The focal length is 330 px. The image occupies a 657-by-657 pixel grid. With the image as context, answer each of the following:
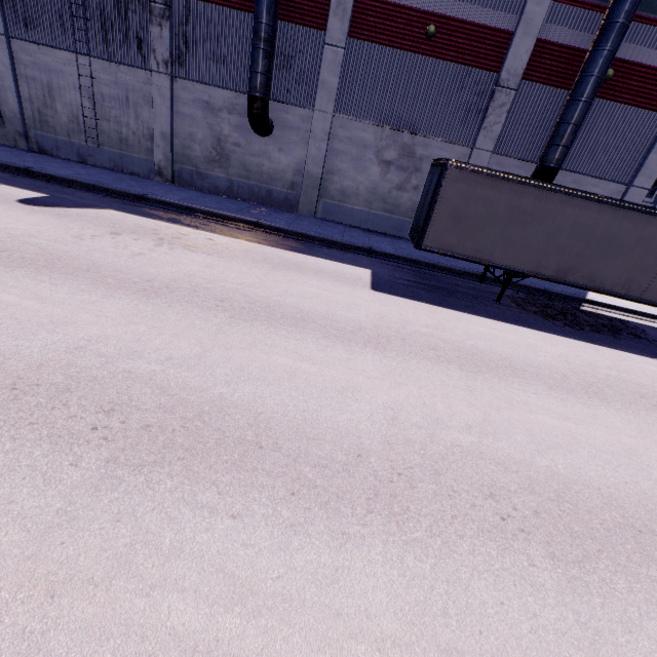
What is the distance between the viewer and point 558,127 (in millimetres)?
14211

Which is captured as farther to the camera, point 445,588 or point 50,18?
point 50,18

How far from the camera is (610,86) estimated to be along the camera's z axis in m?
14.7

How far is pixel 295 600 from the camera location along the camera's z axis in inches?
111

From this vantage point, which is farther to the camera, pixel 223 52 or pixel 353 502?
pixel 223 52

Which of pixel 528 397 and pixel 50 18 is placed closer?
pixel 528 397

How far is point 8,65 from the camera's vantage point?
16188 millimetres

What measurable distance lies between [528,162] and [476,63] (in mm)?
5157

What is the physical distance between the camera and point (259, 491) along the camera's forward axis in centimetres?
363

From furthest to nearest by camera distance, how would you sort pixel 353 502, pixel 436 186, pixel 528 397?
pixel 436 186 → pixel 528 397 → pixel 353 502

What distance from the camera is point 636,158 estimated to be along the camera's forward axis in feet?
52.0

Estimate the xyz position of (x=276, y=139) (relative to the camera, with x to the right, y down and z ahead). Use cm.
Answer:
(-265, -968, 1680)

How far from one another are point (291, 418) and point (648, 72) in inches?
847

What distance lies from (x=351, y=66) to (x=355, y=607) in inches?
753

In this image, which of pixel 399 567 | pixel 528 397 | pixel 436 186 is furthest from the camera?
pixel 436 186

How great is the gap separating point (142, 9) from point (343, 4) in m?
9.18

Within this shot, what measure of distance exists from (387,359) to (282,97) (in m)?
15.5

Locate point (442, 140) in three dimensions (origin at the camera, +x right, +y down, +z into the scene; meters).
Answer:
(5.57, -9.16, 15.98)

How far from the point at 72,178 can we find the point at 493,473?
18.3 m

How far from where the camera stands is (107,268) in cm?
773

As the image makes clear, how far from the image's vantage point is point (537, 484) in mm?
4582

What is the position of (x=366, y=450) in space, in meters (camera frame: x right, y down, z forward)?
(0.52, 1.66, 4.48)

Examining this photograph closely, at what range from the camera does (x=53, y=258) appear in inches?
300
